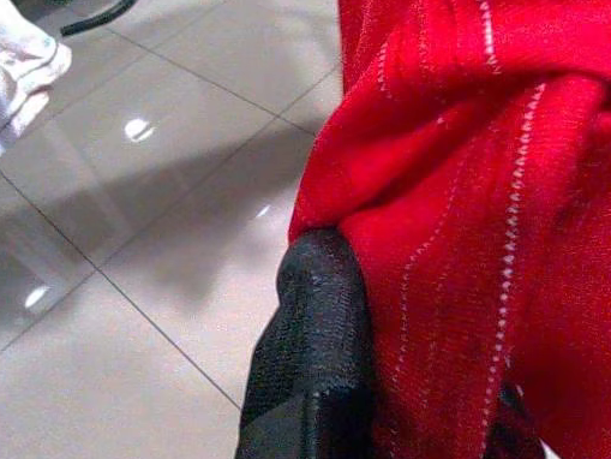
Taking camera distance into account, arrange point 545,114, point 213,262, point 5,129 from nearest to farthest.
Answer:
1. point 545,114
2. point 5,129
3. point 213,262

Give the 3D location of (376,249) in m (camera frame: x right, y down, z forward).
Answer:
(0.009, 0.003, 0.065)

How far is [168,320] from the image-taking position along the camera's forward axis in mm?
863

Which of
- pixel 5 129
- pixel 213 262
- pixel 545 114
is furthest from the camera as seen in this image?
pixel 213 262

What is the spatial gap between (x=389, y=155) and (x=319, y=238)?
1.8cm

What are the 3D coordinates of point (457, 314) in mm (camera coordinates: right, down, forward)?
(17, 9, 55)

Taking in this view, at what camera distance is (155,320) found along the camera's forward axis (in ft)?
2.84

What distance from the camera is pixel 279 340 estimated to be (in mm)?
64

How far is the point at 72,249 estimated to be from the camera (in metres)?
0.97

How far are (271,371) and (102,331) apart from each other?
0.89m

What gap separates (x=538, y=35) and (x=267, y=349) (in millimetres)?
50

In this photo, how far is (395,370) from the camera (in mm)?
62

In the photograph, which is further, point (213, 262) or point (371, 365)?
point (213, 262)

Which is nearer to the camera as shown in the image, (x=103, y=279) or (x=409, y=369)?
(x=409, y=369)

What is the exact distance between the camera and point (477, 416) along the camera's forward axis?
54mm

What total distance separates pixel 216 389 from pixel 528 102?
2.617 ft

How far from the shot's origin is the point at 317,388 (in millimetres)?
55

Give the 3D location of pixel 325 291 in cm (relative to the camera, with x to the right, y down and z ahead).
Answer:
(0.3, 0.8, 6.6)

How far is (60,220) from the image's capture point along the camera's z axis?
1.02 meters

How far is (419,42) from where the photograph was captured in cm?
5.7

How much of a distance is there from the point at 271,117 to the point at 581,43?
1.07 meters

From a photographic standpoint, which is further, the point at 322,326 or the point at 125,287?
the point at 125,287
